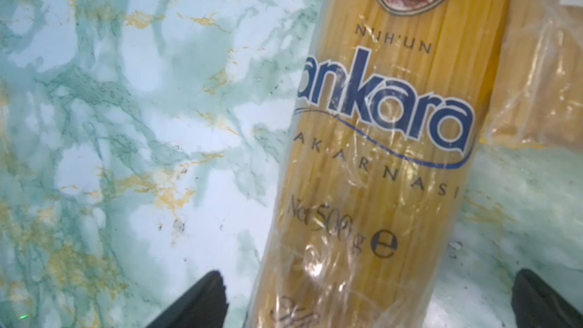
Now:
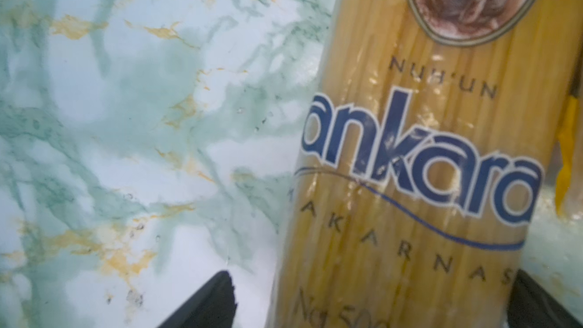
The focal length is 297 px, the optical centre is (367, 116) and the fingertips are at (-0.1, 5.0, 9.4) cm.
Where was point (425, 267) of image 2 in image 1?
[377, 176]
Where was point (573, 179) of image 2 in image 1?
[492, 115]
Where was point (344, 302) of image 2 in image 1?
[321, 202]
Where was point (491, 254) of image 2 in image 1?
[429, 169]
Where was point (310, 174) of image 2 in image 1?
[301, 113]
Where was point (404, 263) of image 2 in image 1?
[363, 173]
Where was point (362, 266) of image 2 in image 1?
[334, 175]
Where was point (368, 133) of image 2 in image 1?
[340, 80]
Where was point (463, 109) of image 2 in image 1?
[407, 61]
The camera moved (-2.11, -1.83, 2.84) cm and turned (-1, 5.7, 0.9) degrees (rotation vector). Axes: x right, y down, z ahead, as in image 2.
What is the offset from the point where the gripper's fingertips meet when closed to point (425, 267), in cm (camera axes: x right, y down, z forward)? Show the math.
Match in image 1: (377, 176)
Lens distortion: small
Without the rotation = (377, 176) rotated by (1, -5.7, -0.9) degrees = (348, 171)
Parallax in y = 171 − 267 = -96 px
Pixels from centre = 171 − 116 = 55 px
Depth = (focal length × move down − pixels from centre × move ahead) / parallax = (297 × (-1.83) − 55 × 2.84) / (-96) = (-543.51 − 156.2) / (-96) = -699.71 / (-96) = 7.3 cm
Right of the camera ≈ 1.4 cm
Down from the camera ≈ 3.5 cm
From the fingertips = (right, down, depth) − fingertips = (1.4, 3.5, 7.3) − (-0.1, 5.0, 9.4) = (1.5, -1.5, -2.1) cm
Would the fingertips close on that exact spot? no
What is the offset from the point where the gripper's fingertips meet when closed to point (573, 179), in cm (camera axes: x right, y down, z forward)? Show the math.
Match in image 1: (492, 115)
Lens distortion: small
Without the rotation = (492, 115) rotated by (1, -5.7, -0.9) degrees = (458, 108)
Parallax in x = 458 − 573 = -115 px
Pixels from centre = 458 − 367 = 91 px
Depth = (focal length × move right − pixels from centre × move ahead) / parallax = (297 × (-2.11) − 91 × 2.84) / (-115) = (-626.67 − 258.44) / (-115) = -885.11 / (-115) = 7.7 cm
Right of the camera = (x − centre x) × depth / focal length = (573 − 367) × 7.7 / 297 = 5.3 cm
Down from the camera = (y − centre y) × depth / focal length = (179 − 116) × 7.7 / 297 = 1.6 cm
From the fingertips = (right, down, depth) − fingertips = (5.3, 1.6, 7.7) − (-0.1, 5.0, 9.4) = (5.4, -3.4, -1.7) cm
Would the fingertips close on that exact spot? no
